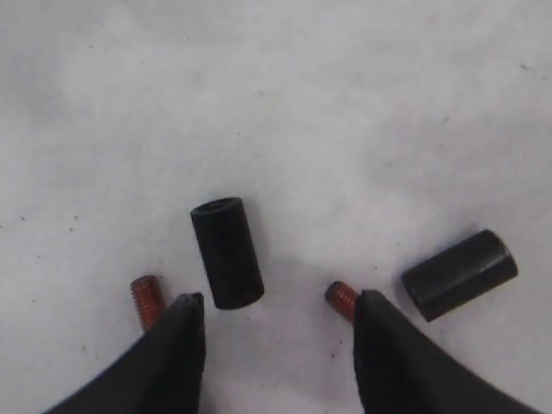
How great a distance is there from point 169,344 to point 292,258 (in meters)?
0.084

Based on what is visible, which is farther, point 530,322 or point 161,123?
point 530,322

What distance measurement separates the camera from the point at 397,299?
0.575ft

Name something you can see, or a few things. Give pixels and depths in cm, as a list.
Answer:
- black sleeve (227,251): 14.9 cm

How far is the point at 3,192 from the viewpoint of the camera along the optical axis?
0.527 ft

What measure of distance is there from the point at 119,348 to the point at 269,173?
0.300ft

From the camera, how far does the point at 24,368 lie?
0.595 ft

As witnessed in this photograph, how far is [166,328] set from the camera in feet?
0.319

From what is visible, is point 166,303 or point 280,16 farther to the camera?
point 166,303

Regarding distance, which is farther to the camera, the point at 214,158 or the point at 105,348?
the point at 105,348

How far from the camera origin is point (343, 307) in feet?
0.541

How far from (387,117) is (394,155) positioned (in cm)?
1.4

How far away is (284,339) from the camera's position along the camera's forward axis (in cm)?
18.0

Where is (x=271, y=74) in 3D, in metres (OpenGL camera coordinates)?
(-0.001, 0.045, -0.150)

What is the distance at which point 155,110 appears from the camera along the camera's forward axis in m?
0.153

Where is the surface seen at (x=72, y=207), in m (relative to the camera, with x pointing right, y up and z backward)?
(-0.073, 0.000, -0.163)

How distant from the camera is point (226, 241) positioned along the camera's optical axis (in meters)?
0.148

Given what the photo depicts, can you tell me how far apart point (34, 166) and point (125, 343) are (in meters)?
0.075
